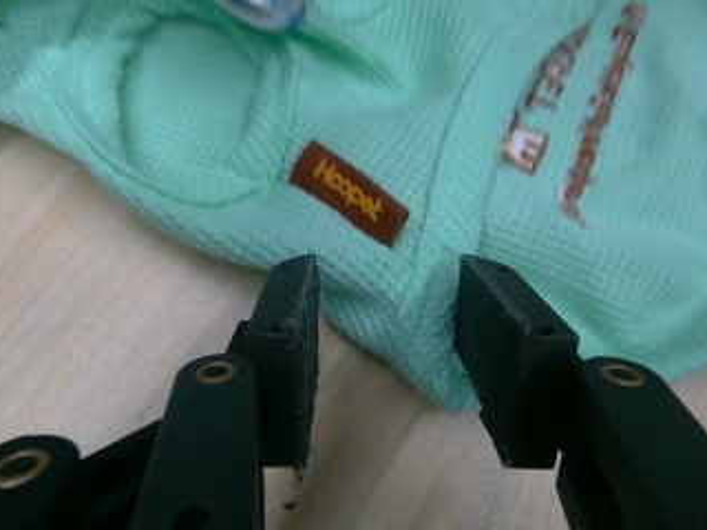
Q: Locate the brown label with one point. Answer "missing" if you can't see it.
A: 350,191
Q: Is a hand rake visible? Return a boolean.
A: False
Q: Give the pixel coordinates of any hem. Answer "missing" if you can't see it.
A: 409,332
